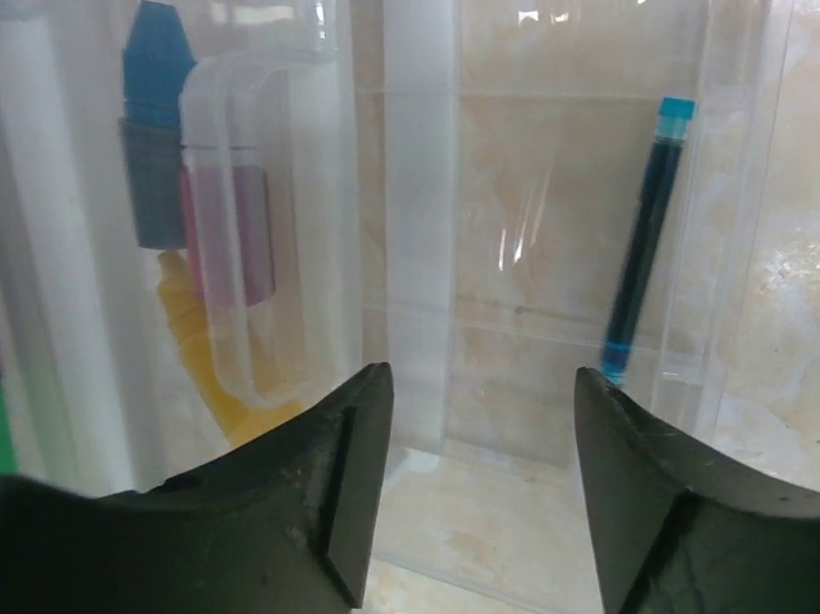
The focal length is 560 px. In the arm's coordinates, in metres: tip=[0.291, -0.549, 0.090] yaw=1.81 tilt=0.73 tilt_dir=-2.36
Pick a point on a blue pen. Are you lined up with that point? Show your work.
Blue pen: at (677, 109)
Where the gripper would land if lowered vertically: (553, 322)
Gap right in the image ~ 0.038 m
Gap up in the image ~ 0.073 m
Image right, in the arm's axes = (cos(yaw), sin(yaw)) = (cos(1.81), sin(1.81)) = (-0.237, 0.972)
Image up, in the arm's axes = (-sin(yaw), cos(yaw)) = (-0.972, -0.237)
Move = gap right * image right + gap up * image up = 0.038 * (-0.237, 0.972) + 0.073 * (-0.972, -0.237) = (-0.080, 0.020) m
Target = tip + move = (0.291, -0.549) + (-0.080, 0.020) = (0.211, -0.529) m
Length of the move = sqrt((-0.080)**2 + 0.020**2) = 0.082 m
Lined up (within 0.02 m)? 0.082 >= 0.02, so no
